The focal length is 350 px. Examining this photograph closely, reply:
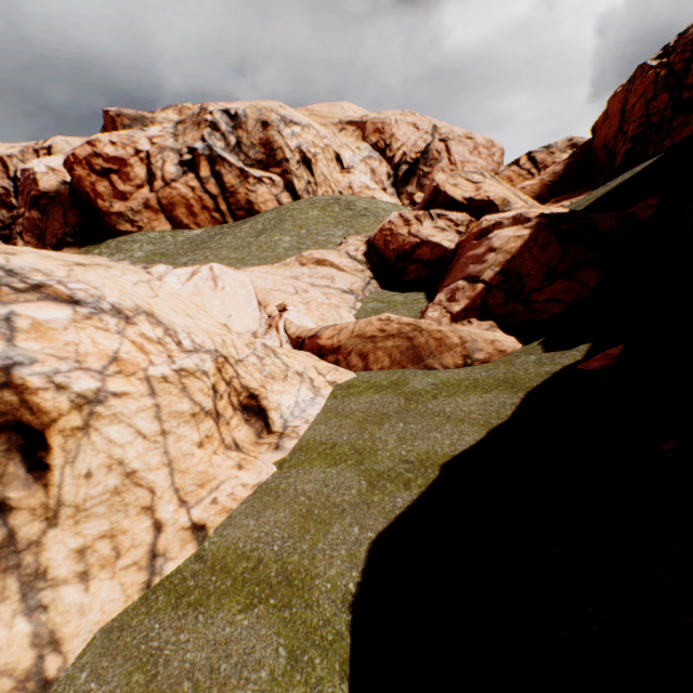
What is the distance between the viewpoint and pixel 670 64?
28562 millimetres

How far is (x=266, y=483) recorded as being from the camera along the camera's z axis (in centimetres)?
761

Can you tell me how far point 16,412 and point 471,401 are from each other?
883 centimetres

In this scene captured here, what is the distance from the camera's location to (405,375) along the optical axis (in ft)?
35.4

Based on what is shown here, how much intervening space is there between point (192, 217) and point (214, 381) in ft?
134

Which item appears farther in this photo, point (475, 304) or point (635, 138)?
point (635, 138)

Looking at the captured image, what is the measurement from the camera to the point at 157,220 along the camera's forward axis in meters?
40.7

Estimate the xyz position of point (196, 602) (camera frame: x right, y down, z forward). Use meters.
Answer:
(-2.36, 4.03, 5.46)

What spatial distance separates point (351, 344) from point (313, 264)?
10.8m

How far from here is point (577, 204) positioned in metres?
25.2

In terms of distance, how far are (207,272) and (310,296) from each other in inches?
241

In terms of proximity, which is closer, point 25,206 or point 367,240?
point 367,240

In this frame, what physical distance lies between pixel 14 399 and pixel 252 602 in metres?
4.78

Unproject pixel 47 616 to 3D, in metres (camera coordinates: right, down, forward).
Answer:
(-4.33, 3.91, 5.01)

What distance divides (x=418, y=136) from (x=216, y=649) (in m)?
70.2

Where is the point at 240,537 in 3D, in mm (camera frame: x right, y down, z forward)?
(-1950, 3529, 6398)

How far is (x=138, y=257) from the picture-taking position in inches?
1372

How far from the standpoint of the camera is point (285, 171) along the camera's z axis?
144 ft

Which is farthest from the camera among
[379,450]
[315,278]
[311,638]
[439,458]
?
[315,278]

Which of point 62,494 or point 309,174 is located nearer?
point 62,494

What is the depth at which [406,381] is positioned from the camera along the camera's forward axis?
10.4 m

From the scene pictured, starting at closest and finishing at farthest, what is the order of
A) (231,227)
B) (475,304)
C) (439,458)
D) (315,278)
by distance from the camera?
(439,458)
(475,304)
(315,278)
(231,227)

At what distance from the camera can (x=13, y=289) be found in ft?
19.4
